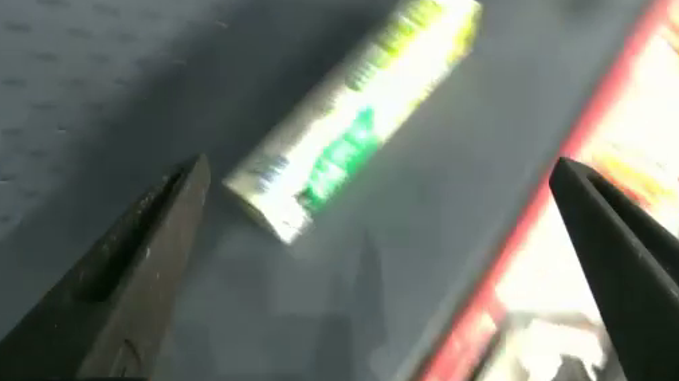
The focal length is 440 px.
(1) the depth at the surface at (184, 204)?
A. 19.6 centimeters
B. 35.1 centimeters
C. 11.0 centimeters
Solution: C.
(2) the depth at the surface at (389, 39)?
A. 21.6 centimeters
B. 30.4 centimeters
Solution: B.
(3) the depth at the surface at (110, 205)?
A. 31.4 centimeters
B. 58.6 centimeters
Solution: A.
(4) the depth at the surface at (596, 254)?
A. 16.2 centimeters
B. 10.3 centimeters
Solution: B.
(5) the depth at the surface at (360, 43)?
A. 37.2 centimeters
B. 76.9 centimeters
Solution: A.
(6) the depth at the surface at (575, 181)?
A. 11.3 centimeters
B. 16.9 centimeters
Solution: A.
